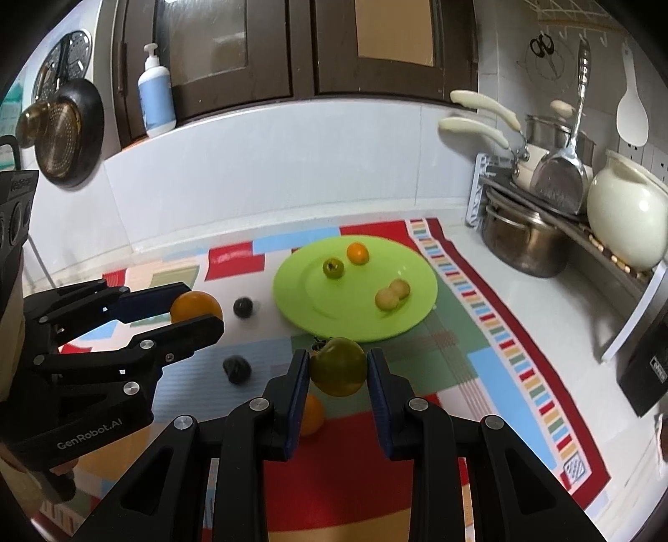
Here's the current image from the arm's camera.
i need the depth for the surface at x=368, y=448
(Unit: inches) Leave out the unit.
=> 7
i need the depth for the surface at x=190, y=374
(Unit: inches) Leave out the unit.
=> 10
i need the depth for the surface at x=382, y=324
(Unit: inches) Leave out the unit.
=> 11
